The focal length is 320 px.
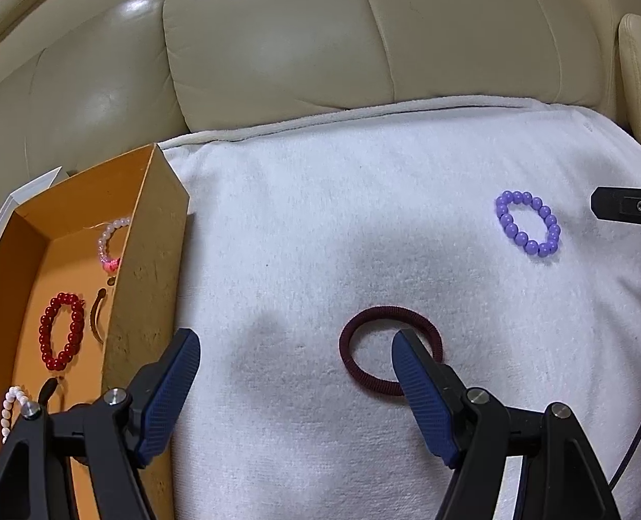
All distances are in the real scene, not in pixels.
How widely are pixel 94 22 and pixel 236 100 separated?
12.02 inches

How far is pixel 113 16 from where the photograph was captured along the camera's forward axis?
0.912ft

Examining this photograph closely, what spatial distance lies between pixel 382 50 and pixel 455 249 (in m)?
0.227

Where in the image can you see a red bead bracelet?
(61, 330)

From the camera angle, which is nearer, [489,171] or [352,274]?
[352,274]

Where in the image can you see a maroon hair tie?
(389, 351)

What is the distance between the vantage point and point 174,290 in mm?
194

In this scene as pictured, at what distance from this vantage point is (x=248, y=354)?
168 millimetres

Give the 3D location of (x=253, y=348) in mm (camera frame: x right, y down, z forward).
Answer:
(-37, 50, 170)

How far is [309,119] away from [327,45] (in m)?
0.085

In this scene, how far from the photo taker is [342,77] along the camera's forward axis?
289 millimetres

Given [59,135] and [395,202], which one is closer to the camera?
[395,202]

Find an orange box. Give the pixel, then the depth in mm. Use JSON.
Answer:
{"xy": [139, 267], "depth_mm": 157}

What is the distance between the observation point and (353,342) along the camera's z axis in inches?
6.43

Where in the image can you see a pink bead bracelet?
(109, 240)

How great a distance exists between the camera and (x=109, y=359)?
117 millimetres

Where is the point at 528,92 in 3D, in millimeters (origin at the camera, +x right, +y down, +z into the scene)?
(278, -213, 302)

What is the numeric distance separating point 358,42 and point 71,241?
0.359 meters

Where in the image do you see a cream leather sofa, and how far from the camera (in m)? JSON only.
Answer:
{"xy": [294, 27], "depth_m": 0.267}

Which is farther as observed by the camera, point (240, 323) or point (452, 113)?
point (452, 113)

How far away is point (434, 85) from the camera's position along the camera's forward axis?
295 mm

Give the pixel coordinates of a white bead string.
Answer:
(8,409)

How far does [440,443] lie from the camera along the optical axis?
0.070 metres
